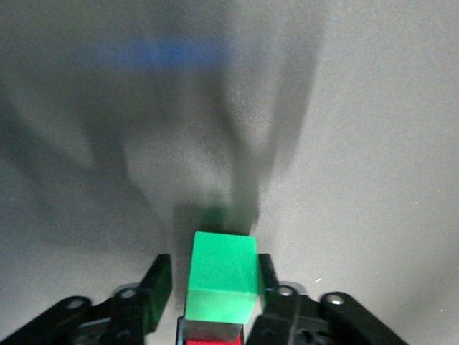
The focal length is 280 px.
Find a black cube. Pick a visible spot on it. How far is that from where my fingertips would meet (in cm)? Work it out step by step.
Where the fingertips would meet: pixel (214, 280), depth ≈ 16.4 cm
Black cube: pixel (212, 330), depth ≈ 15.2 cm
Ahead = object depth − fingertip depth = 15.2 − 16.4 = -1.2 cm
Right of the fingertips ≈ 0.0 cm
Down from the fingertips ≈ 2.3 cm
Straight-line distance = √(ahead² + right² + down²) = √((-1.2)² + 0.0² + 2.3²) = 2.6 cm
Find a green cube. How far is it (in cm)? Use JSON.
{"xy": [223, 273], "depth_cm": 13.6}
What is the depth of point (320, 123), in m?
0.124
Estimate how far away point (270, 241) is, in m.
0.174
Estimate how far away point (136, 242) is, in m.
0.164
